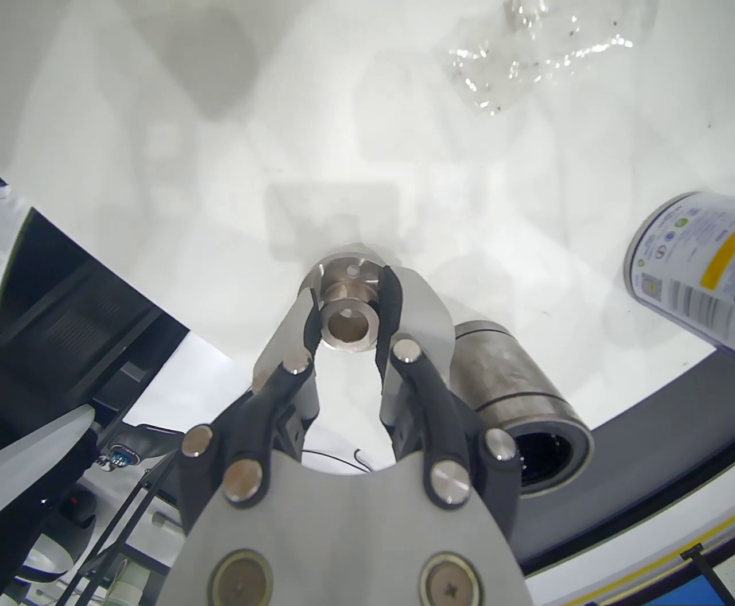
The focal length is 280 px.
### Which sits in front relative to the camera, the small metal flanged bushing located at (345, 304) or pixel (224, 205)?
small metal flanged bushing located at (345, 304)

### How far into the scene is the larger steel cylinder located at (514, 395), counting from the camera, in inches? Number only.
4

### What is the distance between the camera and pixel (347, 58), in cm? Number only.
11

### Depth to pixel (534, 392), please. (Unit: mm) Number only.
104

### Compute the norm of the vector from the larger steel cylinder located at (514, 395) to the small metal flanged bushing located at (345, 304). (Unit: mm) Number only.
77

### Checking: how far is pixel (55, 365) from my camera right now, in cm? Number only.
43

